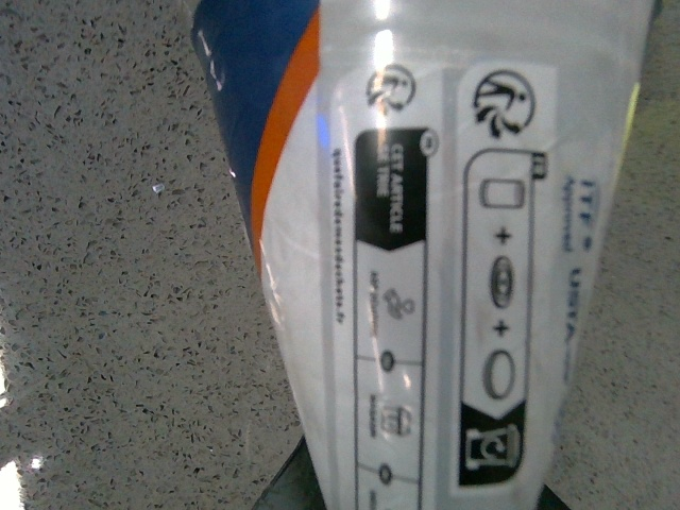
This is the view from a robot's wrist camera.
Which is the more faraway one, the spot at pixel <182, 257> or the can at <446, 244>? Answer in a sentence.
Ranking the spot at pixel <182, 257> and the can at <446, 244> by depth, the farther comes out as the spot at pixel <182, 257>.
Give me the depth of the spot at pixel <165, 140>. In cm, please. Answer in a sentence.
The distance from the camera to the spot at pixel <165, 140> is 17.2 cm.
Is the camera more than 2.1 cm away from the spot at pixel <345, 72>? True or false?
true
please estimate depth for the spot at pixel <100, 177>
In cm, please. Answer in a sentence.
Relative to the camera, the spot at pixel <100, 177> sits at a depth of 16.7 cm.
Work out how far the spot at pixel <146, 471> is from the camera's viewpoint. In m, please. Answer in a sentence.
Relative to the camera, the spot at pixel <146, 471> sits at a depth of 0.177 m.
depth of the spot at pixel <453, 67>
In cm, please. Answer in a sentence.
The distance between the lens and the spot at pixel <453, 67> is 4.9 cm.
